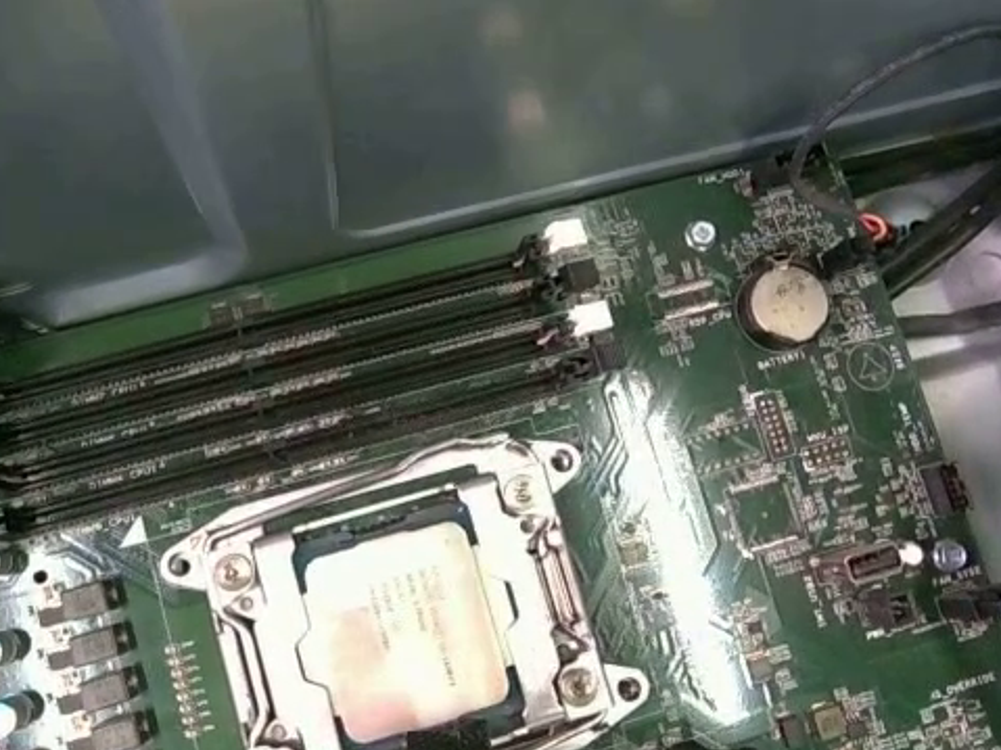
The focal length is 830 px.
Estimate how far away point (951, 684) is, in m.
0.200
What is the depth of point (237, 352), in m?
0.201
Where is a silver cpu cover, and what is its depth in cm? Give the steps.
Pixel: (396, 598)
Endpoints: (230, 677), (574, 578)
Size in pixels = √((574 - 230)² + (677 - 578)²) = 358 px
Actual size ≈ 8.2 cm
Depth = focal length × actual size / size in pixels = 830 × 8.2 / 358 = 19.0 cm
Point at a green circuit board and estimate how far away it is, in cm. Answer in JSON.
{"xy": [745, 462], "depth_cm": 20.5}
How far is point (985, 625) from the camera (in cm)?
20.3
